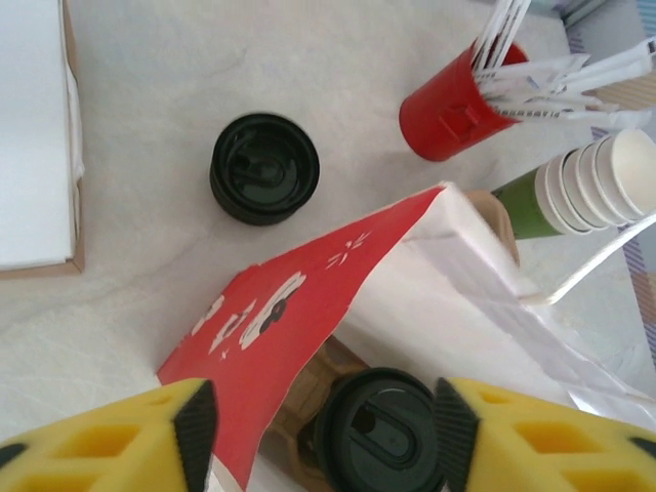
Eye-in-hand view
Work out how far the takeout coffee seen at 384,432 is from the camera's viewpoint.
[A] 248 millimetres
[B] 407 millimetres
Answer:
A
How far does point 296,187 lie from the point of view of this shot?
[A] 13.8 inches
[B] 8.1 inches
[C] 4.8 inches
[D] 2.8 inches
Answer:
A
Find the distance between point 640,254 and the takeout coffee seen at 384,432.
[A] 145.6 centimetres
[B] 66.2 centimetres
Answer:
B
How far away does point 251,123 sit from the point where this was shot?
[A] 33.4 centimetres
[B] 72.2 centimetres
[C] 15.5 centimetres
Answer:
A
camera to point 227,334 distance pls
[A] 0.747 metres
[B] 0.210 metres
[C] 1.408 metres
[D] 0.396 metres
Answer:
B
